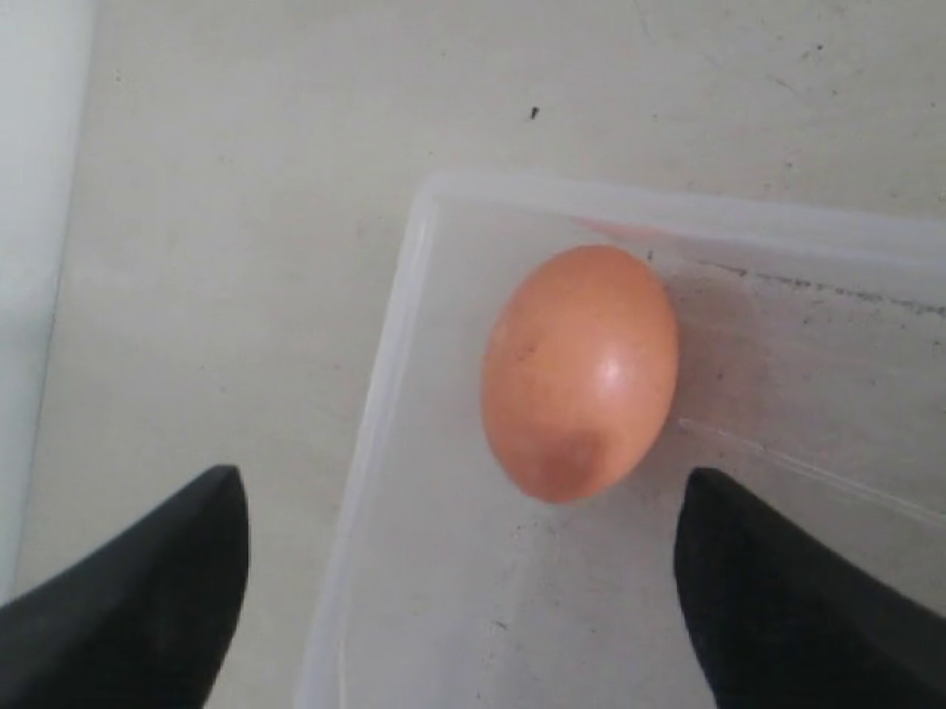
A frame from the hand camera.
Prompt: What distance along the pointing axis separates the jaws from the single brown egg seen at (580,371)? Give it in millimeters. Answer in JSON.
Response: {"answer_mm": 26}

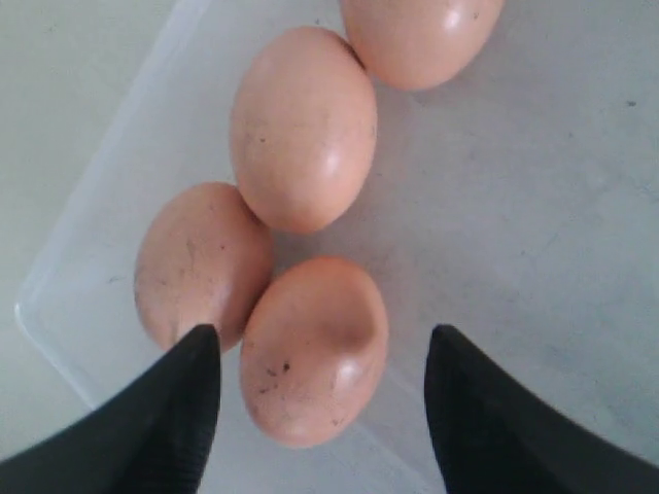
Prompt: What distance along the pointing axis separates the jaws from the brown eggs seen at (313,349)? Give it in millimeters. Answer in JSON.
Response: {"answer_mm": 11}

